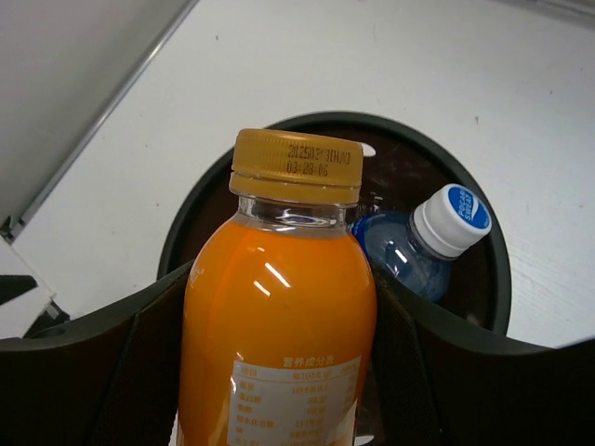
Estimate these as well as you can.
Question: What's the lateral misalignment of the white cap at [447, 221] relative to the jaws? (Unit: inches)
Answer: It's 2.9 inches right.

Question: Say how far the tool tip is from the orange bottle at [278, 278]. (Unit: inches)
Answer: 2.1 inches from the fingertips.

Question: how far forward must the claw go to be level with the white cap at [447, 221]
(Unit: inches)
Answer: Around 1.0 inches to go.

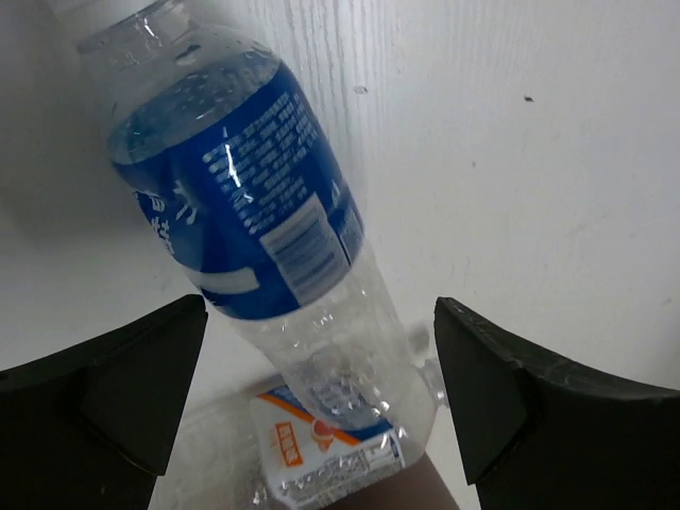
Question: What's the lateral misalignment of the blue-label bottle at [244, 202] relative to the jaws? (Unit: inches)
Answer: It's 0.7 inches left.

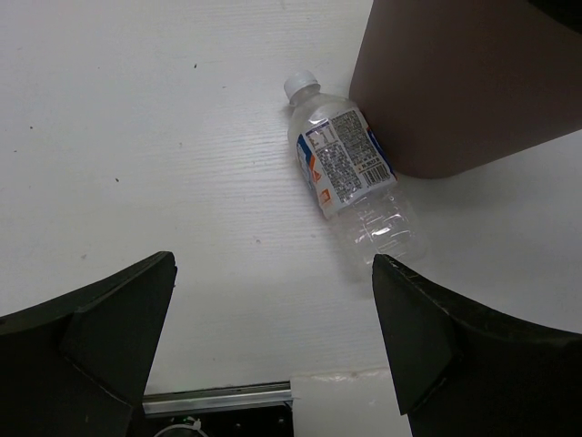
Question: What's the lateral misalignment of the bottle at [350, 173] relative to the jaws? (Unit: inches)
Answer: It's 2.3 inches right.

